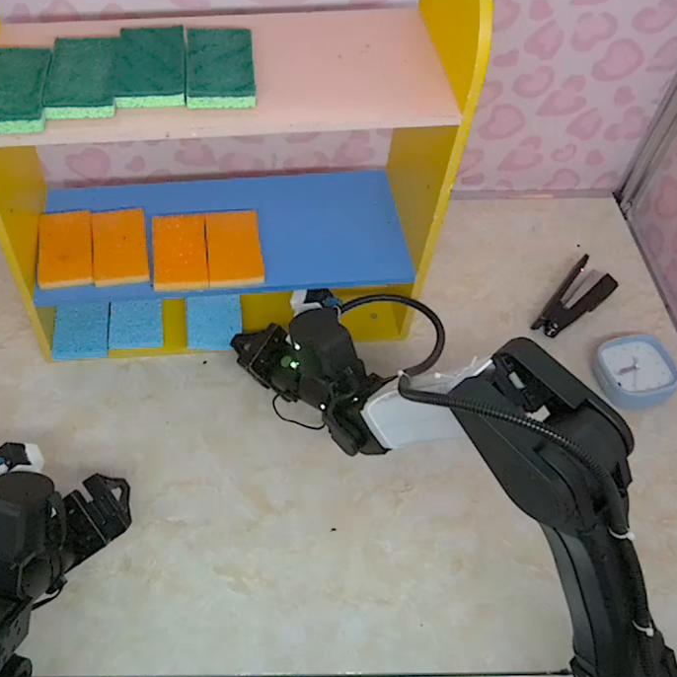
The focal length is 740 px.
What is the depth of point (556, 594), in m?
0.84
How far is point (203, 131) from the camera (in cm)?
73.3
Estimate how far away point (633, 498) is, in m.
0.91
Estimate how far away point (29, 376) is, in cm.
102.6
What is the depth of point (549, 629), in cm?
81.4
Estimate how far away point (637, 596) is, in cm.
60.2
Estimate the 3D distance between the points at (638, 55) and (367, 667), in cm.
89.8
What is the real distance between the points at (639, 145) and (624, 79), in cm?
14.8
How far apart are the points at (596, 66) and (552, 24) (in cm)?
11.4
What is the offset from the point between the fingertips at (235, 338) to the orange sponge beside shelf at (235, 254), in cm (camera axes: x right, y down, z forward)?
0.0, -11.4, -5.1
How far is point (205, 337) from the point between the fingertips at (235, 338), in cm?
4.1
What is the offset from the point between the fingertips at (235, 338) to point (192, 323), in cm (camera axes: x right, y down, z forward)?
-5.7, -2.1, -0.6
